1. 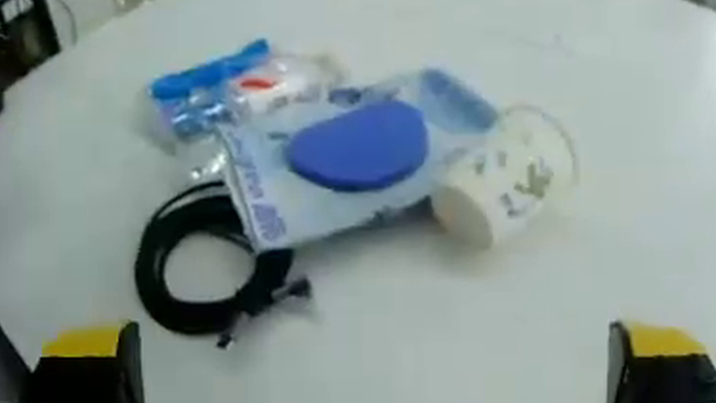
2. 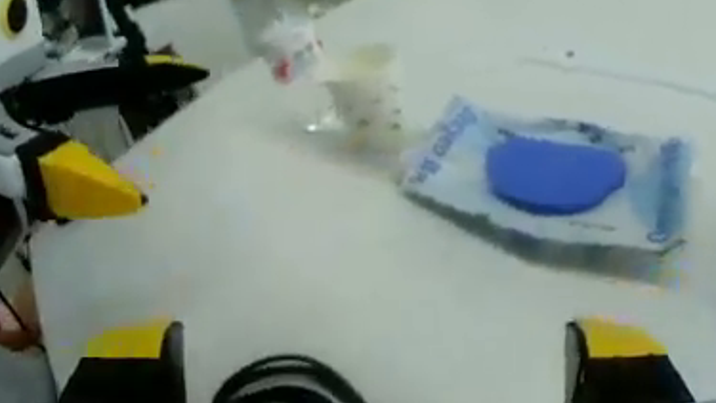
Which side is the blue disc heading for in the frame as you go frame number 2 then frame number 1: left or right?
Left

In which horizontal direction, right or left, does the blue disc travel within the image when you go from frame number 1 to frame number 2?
Right

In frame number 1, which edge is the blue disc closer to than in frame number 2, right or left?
Left

